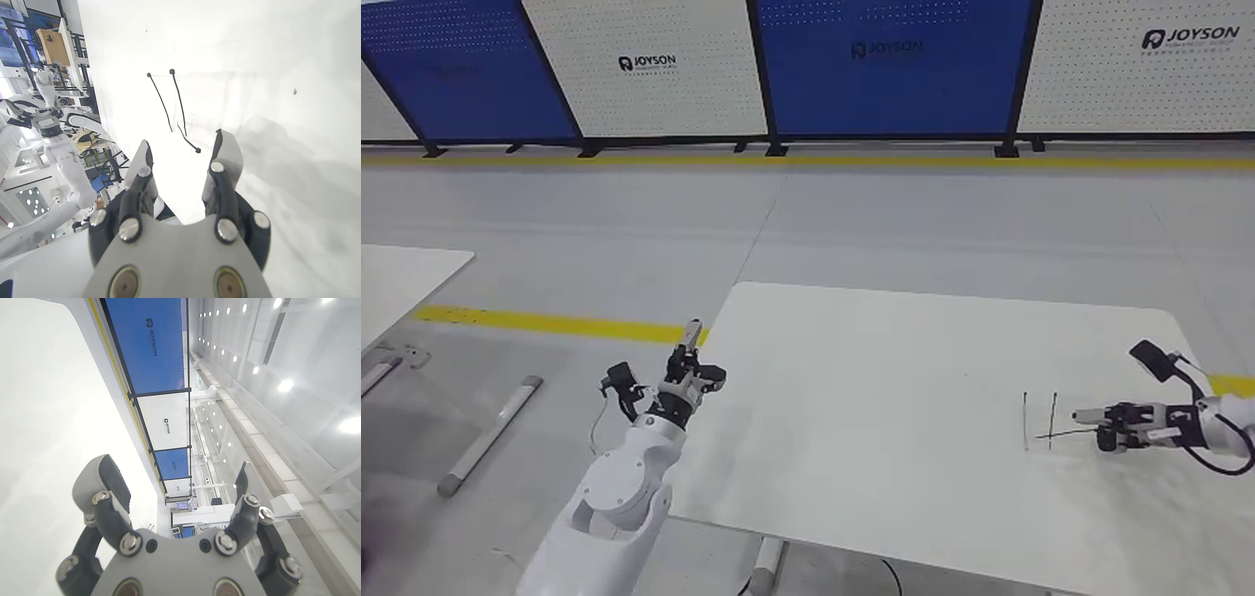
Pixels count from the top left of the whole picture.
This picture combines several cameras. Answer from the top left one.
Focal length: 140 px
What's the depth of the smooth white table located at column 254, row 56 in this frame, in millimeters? 114 millimeters, roughly.
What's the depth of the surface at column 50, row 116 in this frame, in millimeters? 466 millimeters, roughly.
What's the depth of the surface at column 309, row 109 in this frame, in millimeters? 98 millimeters, roughly.
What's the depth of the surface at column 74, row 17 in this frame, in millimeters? 2526 millimeters, roughly.
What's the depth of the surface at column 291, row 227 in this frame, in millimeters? 130 millimeters, roughly.
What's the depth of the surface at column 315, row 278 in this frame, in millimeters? 124 millimeters, roughly.
